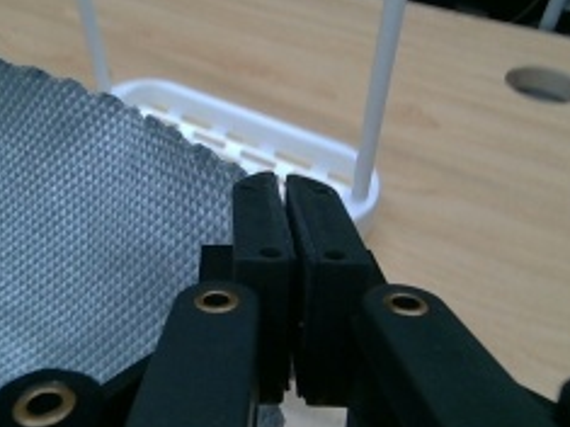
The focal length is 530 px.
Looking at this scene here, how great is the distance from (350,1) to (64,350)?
39.8 centimetres

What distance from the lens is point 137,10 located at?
44.3 cm

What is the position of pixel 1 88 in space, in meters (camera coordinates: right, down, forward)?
(-0.094, -0.041, 0.165)

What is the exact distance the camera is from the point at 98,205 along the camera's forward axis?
6.25 inches

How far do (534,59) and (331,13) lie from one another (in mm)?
161

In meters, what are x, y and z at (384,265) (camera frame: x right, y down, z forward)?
(0.044, 0.023, 0.244)

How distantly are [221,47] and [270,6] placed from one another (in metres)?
0.086

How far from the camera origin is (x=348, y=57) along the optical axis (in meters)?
0.392

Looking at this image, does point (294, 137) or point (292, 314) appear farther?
point (294, 137)

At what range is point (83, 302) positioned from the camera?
6.58 inches

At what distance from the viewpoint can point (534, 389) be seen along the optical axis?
0.204 metres

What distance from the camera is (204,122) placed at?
29.7cm

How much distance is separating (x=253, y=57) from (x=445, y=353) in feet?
1.150

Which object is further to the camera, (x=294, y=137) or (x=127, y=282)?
(x=294, y=137)

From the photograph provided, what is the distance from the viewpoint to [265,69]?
37.5 cm

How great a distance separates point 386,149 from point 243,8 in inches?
8.63

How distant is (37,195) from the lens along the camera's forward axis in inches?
6.60

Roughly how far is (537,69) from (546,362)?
249 millimetres

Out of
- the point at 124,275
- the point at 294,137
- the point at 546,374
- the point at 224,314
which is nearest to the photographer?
the point at 224,314

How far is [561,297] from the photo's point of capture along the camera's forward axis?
0.237 metres

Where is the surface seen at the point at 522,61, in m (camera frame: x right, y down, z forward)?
(0.171, -0.110, 0.394)

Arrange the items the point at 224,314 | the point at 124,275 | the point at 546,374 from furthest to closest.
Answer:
the point at 546,374
the point at 124,275
the point at 224,314

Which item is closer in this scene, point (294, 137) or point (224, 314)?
point (224, 314)
